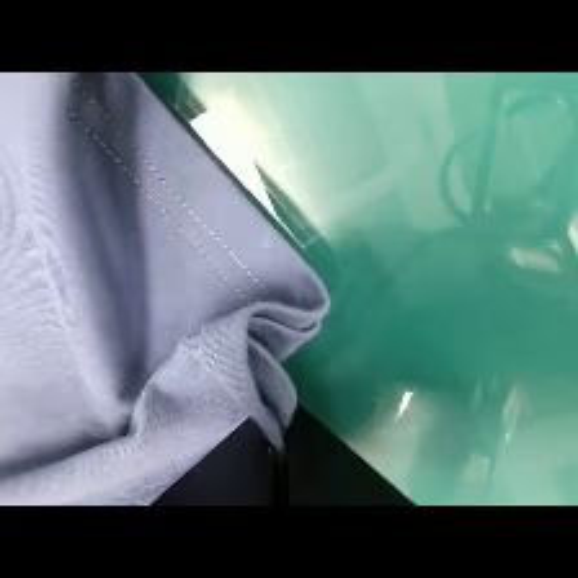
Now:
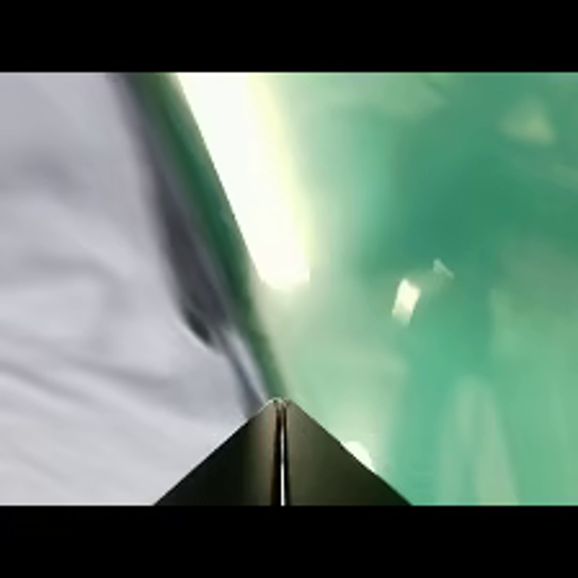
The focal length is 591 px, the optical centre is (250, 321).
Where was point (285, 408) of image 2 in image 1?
on the gripper
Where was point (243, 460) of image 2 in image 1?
on the gripper
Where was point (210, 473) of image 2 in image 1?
on the gripper
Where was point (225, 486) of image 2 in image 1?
on the gripper
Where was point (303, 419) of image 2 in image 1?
on the gripper
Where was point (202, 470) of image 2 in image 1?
on the gripper
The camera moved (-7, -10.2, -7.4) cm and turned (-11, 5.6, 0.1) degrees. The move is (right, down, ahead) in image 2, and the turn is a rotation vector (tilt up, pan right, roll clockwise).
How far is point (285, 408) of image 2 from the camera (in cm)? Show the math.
In image 1: it moves with the camera, so can't triangulate
Depth by eye ≈ 16.0 cm
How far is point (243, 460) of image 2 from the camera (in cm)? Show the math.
In image 1: it moves with the camera, so can't triangulate
Depth by eye ≈ 12.4 cm
